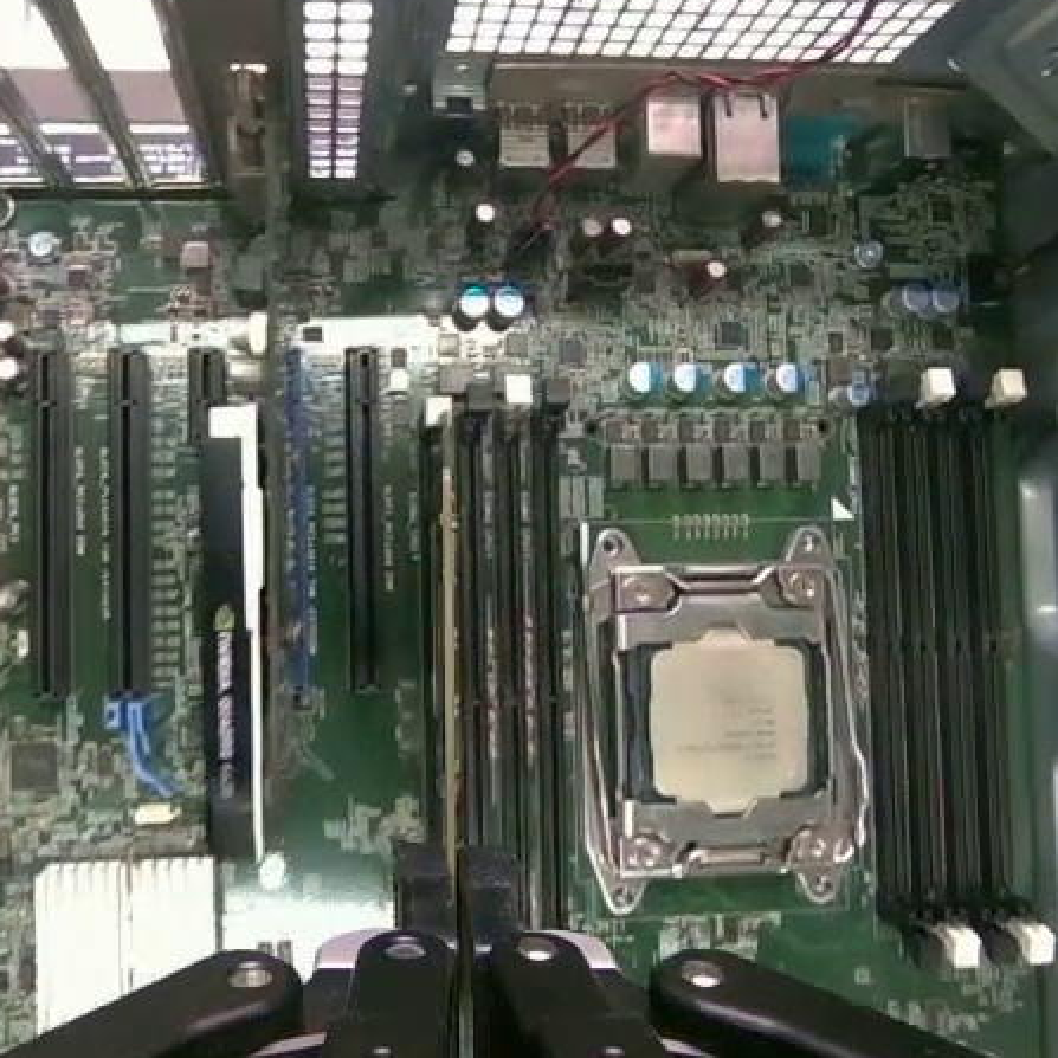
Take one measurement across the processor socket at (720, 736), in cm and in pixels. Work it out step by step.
Actual size ~ 8.2 cm
Endpoints: (711, 567), (728, 874)
Size in pixels = sqrt((728 - 711)**2 + (874 - 567)**2) = 307 px
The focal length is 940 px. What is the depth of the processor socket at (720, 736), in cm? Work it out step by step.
Depth = focal length * actual size / size in pixels = 940 * 8.2 / 307 = 25.1 cm
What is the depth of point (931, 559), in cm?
26.2
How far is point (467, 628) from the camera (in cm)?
24.8
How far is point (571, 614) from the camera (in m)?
0.25
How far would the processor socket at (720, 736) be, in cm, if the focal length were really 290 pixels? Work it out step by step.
Depth = focal length * actual size / size in pixels = 290 * 8.2 / 307 = 7.7 cm
